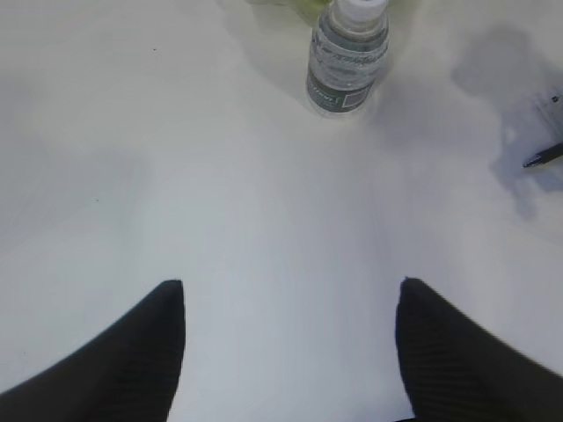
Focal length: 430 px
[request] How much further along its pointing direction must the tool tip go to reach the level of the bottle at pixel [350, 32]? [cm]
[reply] Approximately 21.0 cm
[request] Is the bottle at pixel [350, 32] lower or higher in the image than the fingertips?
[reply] Higher
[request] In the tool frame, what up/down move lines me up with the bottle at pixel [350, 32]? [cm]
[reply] Up 7.1 cm
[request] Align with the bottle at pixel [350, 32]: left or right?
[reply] Right
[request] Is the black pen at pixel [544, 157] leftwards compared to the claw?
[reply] No
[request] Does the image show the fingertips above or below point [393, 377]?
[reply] Above
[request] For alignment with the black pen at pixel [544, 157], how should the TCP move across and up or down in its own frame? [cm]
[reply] Right 24.4 cm / down 4.1 cm
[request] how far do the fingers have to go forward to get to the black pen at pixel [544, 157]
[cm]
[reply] Approximately 30.2 cm
